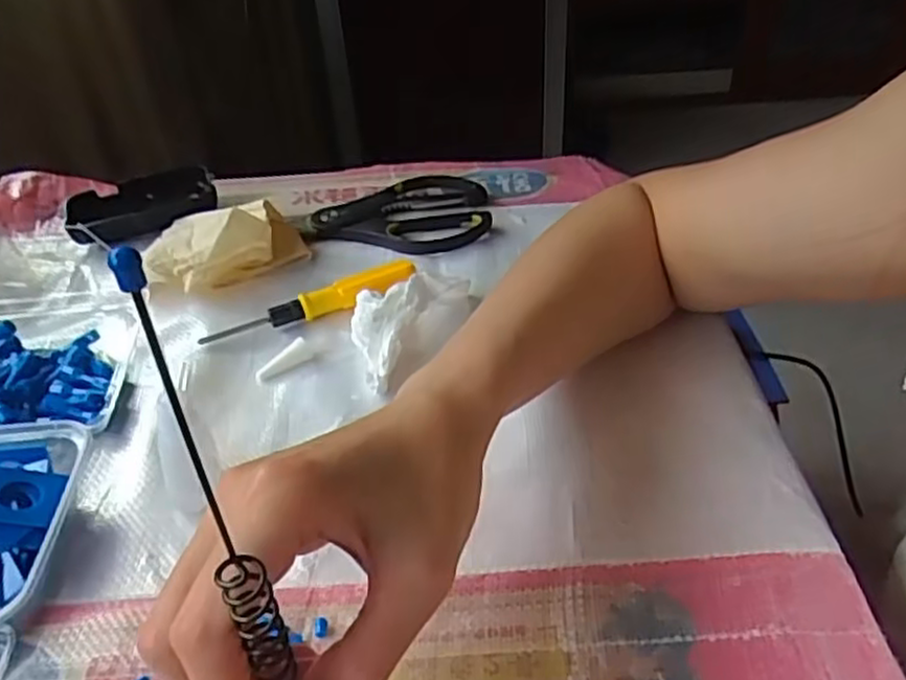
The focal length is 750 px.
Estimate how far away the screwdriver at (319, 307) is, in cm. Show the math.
Edge pixels: (200, 344), (413, 263)
Actual size across the view ≈ 14.5 cm
Size in pixels = √((413 − 200)² + (344 − 263)²) = 228 px
Distance = focal length × actual size ÷ size in pixels = 750 × 14.5 ÷ 228 = 47.7 cm
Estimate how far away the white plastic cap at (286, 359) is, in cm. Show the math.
Edge pixels: (256, 380), (313, 342)
Actual size across the view ≈ 4.0 cm
Size in pixels = √((313 − 256)² + (380 − 342)²) = 69 px
Distance = focal length × actual size ÷ size in pixels = 750 × 4.0 ÷ 69 = 43.5 cm
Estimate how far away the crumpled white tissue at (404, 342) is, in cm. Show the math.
Edge pixels: (367, 382), (468, 281)
Actual size across the view ≈ 8.7 cm
Size in pixels = √((468 − 367)² + (382 − 281)²) = 143 px
Distance = focal length × actual size ÷ size in pixels = 750 × 8.7 ÷ 143 = 45.6 cm
